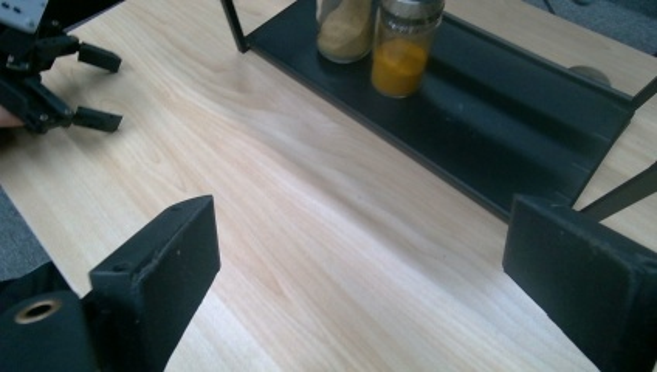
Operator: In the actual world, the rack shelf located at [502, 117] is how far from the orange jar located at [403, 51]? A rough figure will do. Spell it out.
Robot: One hundred thirty-two millimetres.
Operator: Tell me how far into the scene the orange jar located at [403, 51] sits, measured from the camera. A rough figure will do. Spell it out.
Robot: Three hundred twenty-four millimetres.
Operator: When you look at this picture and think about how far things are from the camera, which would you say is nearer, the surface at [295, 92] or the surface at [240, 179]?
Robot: The surface at [240, 179].
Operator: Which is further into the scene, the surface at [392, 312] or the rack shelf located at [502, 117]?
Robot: The rack shelf located at [502, 117].
